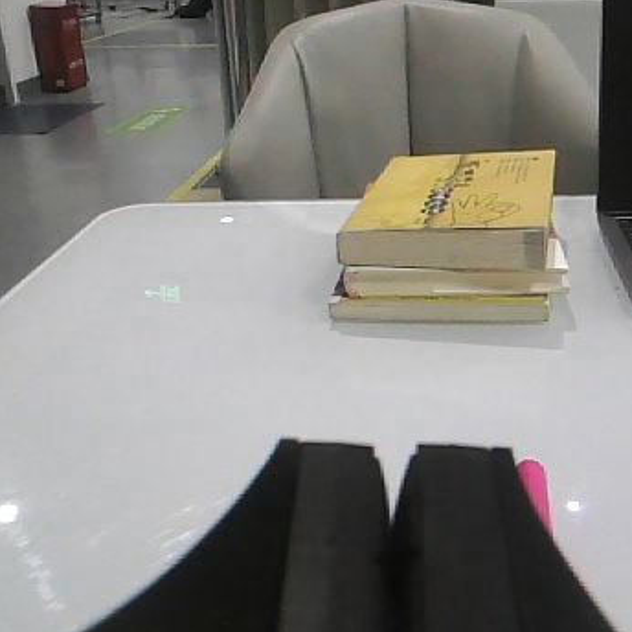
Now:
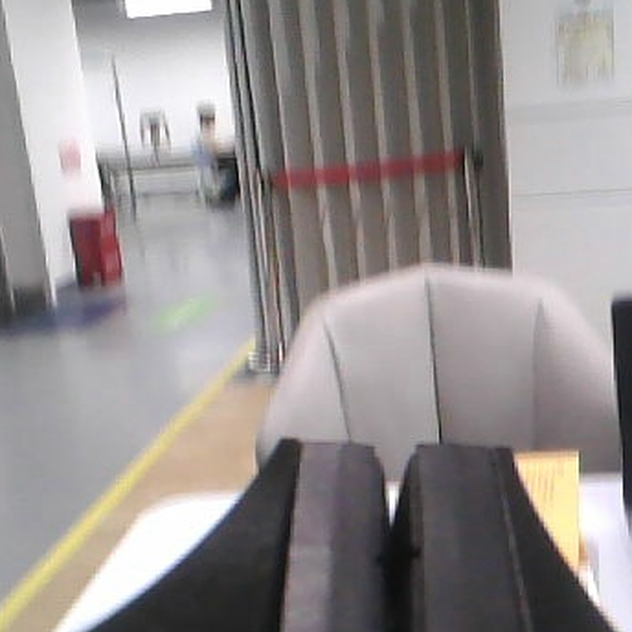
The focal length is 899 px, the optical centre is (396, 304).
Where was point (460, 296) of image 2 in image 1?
[439, 23]
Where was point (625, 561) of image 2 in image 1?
[594, 250]
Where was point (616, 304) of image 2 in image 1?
out of view
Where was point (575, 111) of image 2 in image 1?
out of view
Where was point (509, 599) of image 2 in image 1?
on the gripper
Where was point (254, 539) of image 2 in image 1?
on the gripper
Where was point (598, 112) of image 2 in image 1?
out of view
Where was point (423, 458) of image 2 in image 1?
on the gripper
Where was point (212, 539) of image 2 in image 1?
on the gripper
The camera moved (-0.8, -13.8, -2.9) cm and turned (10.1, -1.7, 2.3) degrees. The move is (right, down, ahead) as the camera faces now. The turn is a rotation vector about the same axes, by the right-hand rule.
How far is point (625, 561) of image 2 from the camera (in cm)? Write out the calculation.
In image 1: (594, 250)
Lens distortion: small
Without the rotation = (594, 250) rotated by (-10.1, 1.7, -2.3) degrees = (624, 401)
Shift in y = 401 - 561 = -160 px
Pixels from centre = 401 - 304 = 97 px
Depth = (focal length × move down - pixels from centre × move ahead) / shift = (899 × (-13.8) - 97 × (-2.9)) / (-160) = (-12406.2 - (-281.3)) / (-160) = -12124.9 / (-160) = 75.8 cm
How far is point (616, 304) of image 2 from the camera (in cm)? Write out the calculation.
In image 1: out of view, so can't triangulate
Depth ≈ 81.6 cm
